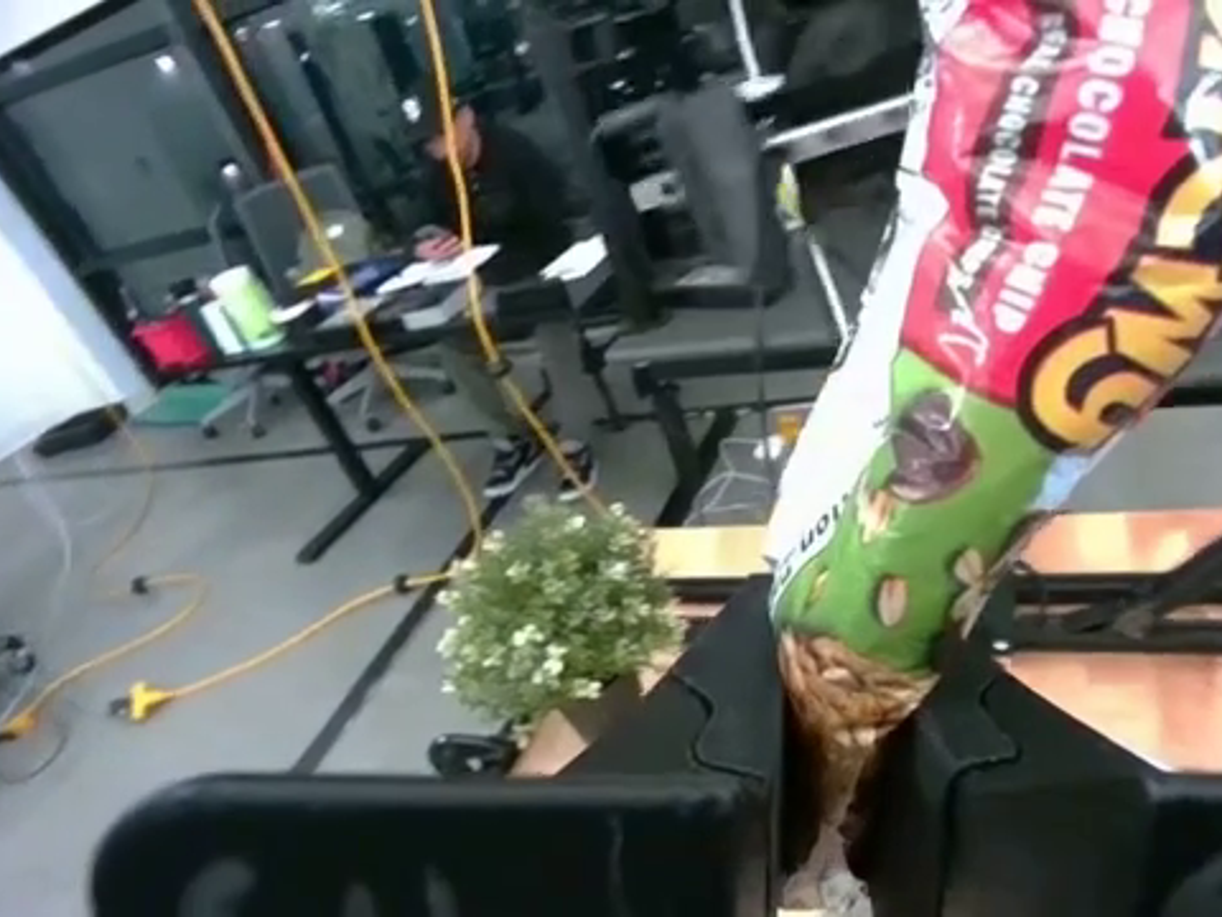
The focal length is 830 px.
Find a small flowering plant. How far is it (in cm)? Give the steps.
Location: (566, 622)
Edge pixels: (440, 651), (654, 561)
Apparent size = sqrt((654 - 440)^2 + (651 - 561)^2) = 232 px
Physical size ≈ 18.7 cm
Depth = focal length * physical size / apparent size = 830 * 18.7 / 232 = 66.9 cm
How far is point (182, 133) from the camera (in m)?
4.04
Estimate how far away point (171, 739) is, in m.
2.34
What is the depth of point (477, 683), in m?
0.64
